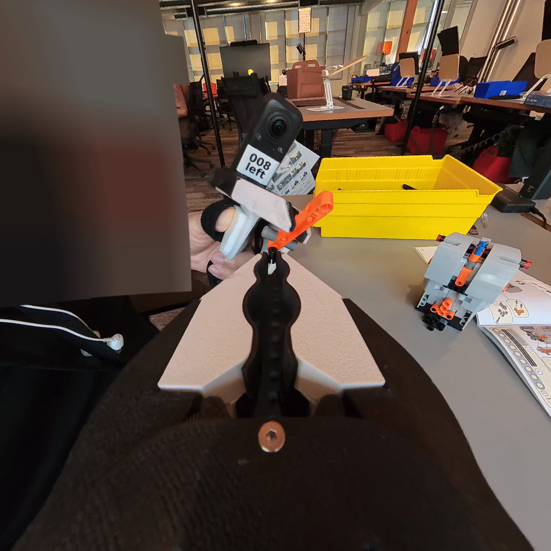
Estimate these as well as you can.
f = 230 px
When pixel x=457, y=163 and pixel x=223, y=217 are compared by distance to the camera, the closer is pixel x=223, y=217.
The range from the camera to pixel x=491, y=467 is 19.2 cm.
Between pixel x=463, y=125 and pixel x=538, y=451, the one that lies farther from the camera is pixel x=463, y=125.
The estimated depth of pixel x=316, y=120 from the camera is 142.1 cm.
